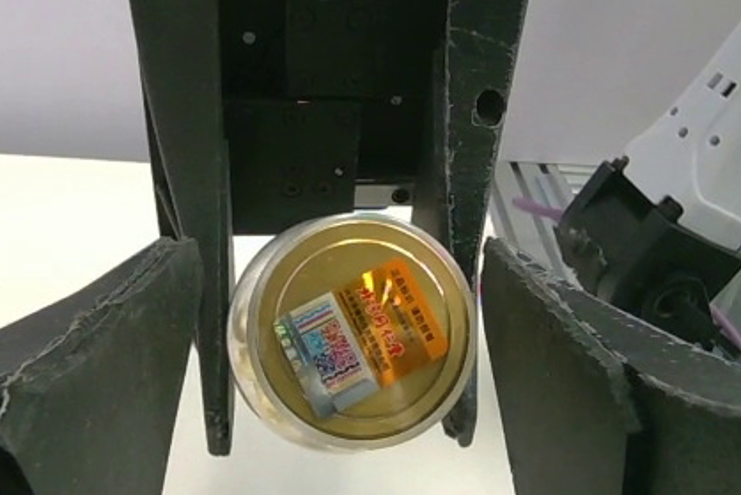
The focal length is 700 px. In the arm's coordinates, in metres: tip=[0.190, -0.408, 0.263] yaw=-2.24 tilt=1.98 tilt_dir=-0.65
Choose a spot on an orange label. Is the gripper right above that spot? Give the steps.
Orange label: pixel (383, 304)
Going straight down, the gripper lands: below the image
Offset right in the image ≈ 0.009 m
Offset up in the image ≈ -0.030 m (as if seen from straight overhead; perspective puts the point's pixel above the landing spot)
Image right, in the arm's axes = (cos(yaw), sin(yaw)) = (cos(-2.24), sin(-2.24)) = (-0.620, -0.784)
Image up, in the arm's axes = (-sin(yaw), cos(yaw)) = (0.784, -0.620)
Move = offset right × image right + offset up × image up = 0.009 × (-0.620, -0.784) + (-0.030) × (0.784, -0.620) = (-0.029, 0.012) m
New position = tip + move = (0.190, -0.408) + (-0.029, 0.012) = (0.161, -0.396) m
Distance to move = √((-0.029)² + 0.012²) = 0.031 m
Lined up (within 0.02 m)? 0.031 ≥ 0.02, so no
